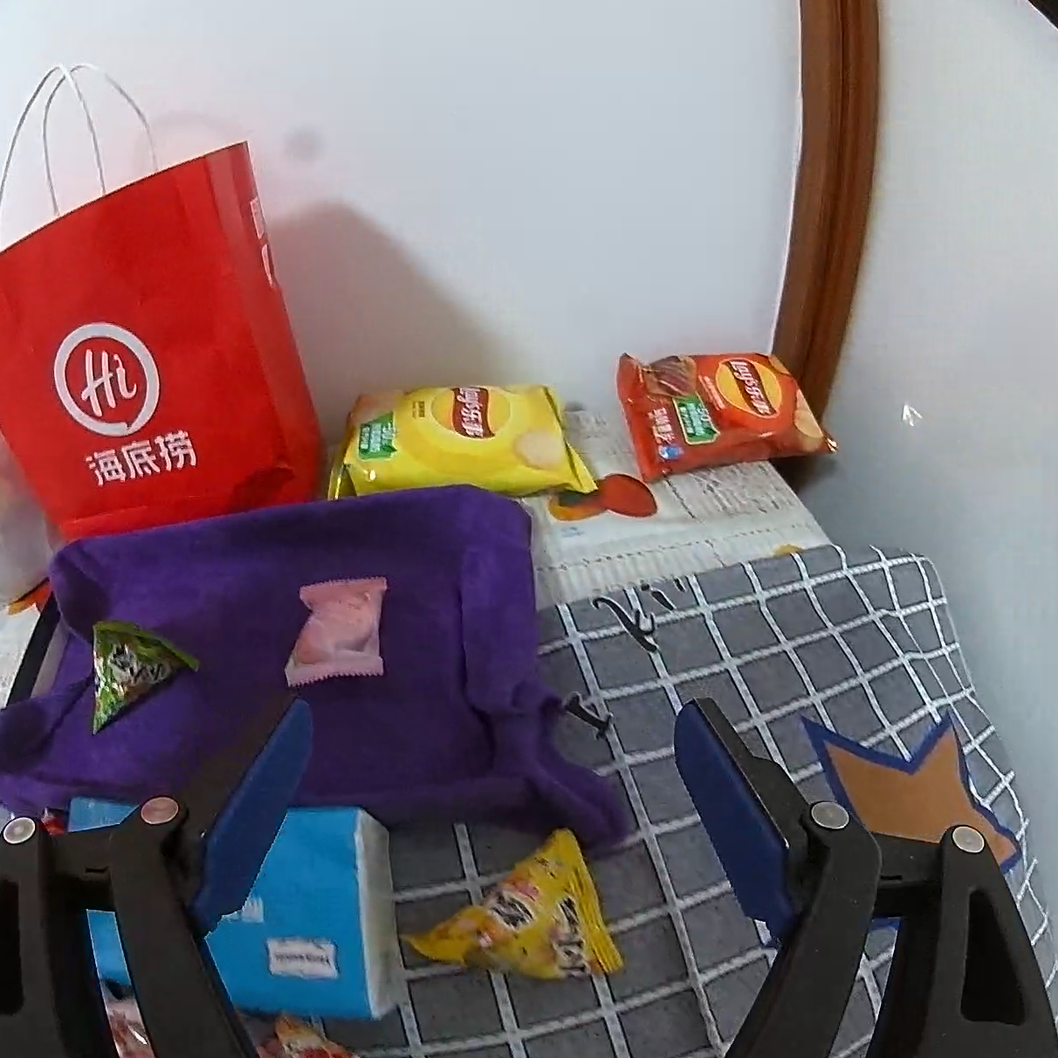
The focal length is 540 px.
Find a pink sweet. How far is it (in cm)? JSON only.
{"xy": [341, 634], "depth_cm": 29.0}
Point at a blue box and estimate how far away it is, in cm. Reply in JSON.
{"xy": [309, 909], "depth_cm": 16.0}
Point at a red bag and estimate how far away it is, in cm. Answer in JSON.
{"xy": [134, 350], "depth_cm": 25.9}
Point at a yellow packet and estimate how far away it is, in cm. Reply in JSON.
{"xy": [527, 917], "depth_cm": 16.6}
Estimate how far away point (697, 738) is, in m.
0.095
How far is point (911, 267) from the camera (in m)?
0.303
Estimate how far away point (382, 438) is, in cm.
37.8
